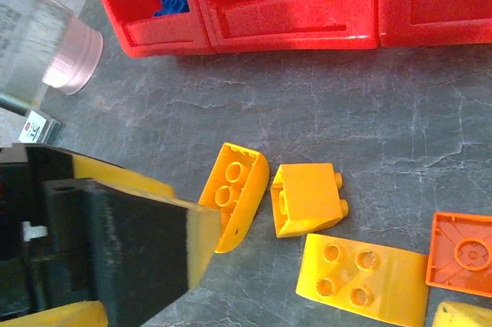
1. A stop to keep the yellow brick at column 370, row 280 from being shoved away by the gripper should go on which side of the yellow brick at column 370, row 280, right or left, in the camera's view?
right
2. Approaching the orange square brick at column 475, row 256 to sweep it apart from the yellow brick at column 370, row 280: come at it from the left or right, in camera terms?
left
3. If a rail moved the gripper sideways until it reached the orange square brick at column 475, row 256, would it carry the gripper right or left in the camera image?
right
